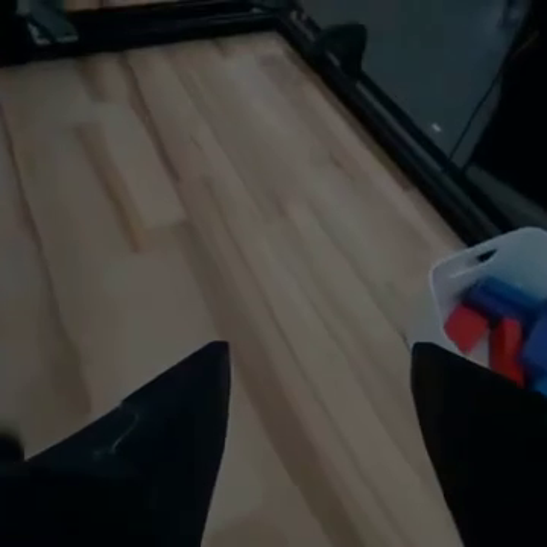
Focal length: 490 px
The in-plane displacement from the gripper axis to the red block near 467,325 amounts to 0.152 meters right and 0.135 meters down.
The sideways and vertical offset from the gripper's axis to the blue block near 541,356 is 0.196 meters right and 0.139 meters down.
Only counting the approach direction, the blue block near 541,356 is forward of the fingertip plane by 0.242 meters.
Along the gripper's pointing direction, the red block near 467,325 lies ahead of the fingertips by 0.287 meters.
